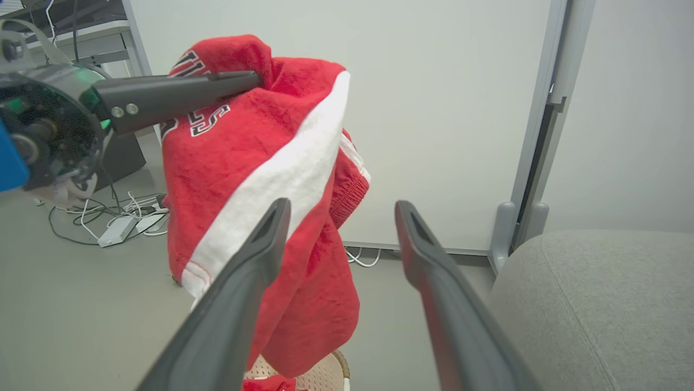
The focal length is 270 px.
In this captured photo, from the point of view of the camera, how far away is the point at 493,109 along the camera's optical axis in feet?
1.931

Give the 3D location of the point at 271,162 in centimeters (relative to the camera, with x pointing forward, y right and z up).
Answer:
(12.9, -3.5, 1.5)

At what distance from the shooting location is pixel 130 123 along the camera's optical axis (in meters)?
0.120

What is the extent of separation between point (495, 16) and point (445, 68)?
0.416ft

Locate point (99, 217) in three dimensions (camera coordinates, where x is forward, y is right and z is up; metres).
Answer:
(1.275, -1.215, -0.118)

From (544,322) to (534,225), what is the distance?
18.32 inches

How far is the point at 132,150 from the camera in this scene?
6.193 feet

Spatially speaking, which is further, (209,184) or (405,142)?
(405,142)

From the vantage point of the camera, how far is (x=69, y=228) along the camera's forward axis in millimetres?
1205

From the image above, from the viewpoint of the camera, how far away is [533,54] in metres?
0.524

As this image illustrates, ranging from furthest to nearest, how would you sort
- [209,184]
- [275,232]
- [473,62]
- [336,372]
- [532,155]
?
[532,155]
[473,62]
[336,372]
[209,184]
[275,232]

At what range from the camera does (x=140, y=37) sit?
2.220 feet

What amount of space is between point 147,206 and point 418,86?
1.341 metres

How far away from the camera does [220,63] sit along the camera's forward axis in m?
0.144

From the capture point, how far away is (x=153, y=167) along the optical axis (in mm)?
1925

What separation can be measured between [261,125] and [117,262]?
118.7 cm

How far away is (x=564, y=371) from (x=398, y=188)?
0.514m

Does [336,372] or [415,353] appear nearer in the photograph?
[336,372]

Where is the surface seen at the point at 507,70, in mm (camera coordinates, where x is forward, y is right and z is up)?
(548, 344, 260)

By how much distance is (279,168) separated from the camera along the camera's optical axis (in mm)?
127

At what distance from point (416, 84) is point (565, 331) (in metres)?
0.516

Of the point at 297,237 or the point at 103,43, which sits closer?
the point at 297,237

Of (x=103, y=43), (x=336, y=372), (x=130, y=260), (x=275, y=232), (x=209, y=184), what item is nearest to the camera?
(x=275, y=232)
